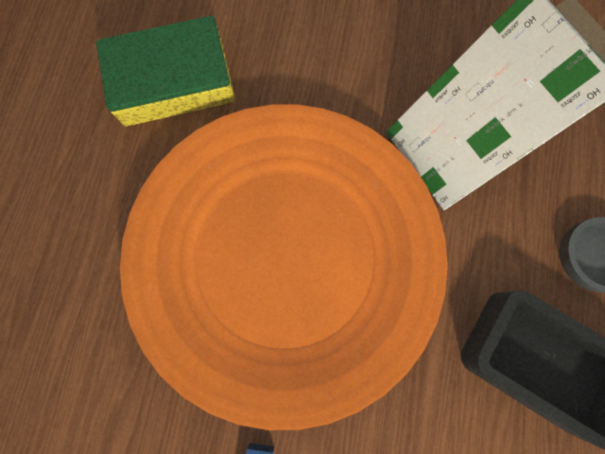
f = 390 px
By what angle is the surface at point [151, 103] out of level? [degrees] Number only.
88
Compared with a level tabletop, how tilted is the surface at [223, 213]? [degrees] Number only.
0
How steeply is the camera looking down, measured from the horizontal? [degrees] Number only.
78
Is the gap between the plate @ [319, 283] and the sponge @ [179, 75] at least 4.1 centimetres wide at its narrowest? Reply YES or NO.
NO
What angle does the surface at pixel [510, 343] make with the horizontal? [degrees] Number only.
0
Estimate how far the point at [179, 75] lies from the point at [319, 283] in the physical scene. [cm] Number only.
17.8
